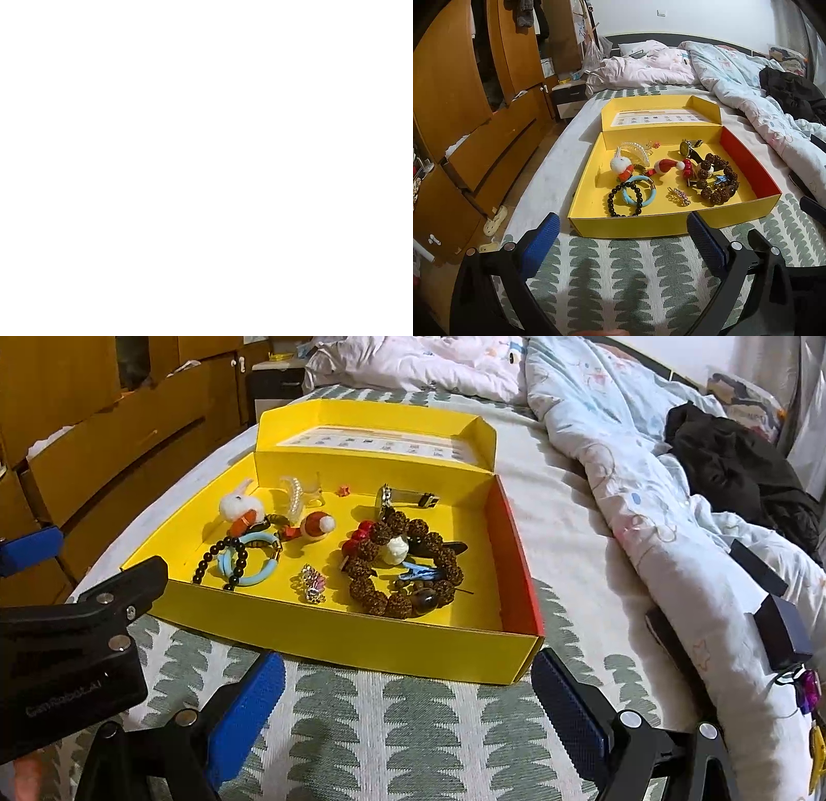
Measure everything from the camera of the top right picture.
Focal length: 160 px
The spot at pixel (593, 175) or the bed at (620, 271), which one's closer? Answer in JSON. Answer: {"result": "bed at (620, 271)"}
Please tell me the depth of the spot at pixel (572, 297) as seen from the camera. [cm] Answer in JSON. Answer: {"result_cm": 15.8}
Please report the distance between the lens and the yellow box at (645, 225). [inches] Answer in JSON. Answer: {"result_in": 7.7}
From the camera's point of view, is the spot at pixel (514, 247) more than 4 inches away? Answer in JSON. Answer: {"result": false}
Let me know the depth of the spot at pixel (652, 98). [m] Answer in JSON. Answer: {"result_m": 0.574}
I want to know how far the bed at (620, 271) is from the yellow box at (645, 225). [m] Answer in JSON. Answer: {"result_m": 0.079}
